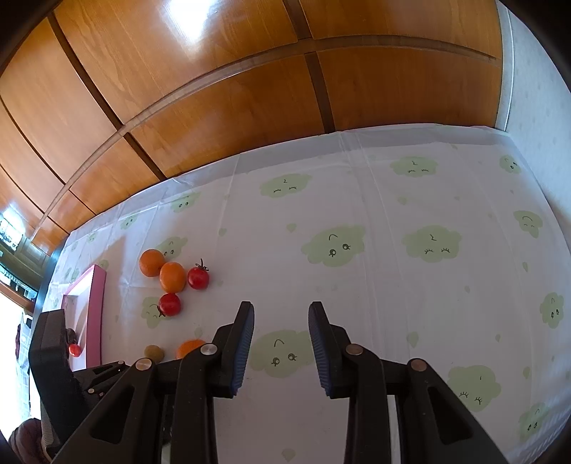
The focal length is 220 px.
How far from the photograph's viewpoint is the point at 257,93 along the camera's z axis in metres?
0.291

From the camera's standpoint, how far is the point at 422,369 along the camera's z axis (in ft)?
0.211

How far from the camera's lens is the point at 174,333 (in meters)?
0.225

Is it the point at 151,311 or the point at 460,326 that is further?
the point at 151,311

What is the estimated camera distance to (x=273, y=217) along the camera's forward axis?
0.884 ft

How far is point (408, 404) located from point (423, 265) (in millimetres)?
162

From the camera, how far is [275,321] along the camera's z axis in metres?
0.202

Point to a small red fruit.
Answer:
(75,350)

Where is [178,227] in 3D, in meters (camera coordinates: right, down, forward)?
(-0.163, -0.035, 0.321)

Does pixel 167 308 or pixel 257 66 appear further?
pixel 257 66

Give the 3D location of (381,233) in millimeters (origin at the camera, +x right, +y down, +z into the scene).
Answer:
(105, -16, 214)

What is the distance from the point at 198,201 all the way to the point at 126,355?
0.878 feet

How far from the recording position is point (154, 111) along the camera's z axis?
30.1 cm

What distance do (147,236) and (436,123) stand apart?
57.5cm

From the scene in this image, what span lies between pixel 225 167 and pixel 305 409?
1.217 feet

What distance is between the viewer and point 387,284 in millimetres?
186

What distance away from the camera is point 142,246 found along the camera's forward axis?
330 mm

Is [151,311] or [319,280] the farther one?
[151,311]

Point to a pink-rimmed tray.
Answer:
[95,314]
